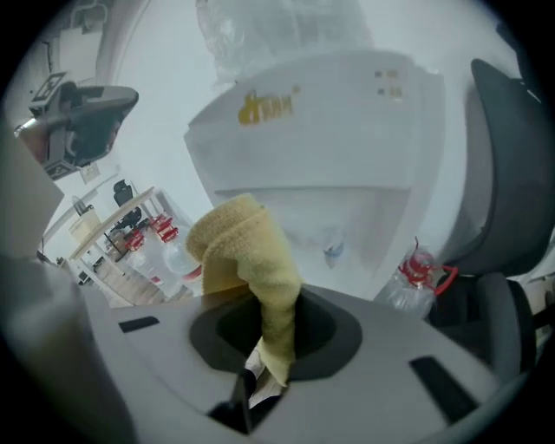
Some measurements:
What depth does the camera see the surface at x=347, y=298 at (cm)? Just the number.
6.7

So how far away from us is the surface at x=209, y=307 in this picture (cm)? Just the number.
6.0

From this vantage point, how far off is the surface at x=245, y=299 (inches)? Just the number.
2.8

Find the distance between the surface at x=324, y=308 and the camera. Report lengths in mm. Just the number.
62

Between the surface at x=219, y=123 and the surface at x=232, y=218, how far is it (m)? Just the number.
0.122

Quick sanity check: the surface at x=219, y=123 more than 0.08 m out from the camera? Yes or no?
yes

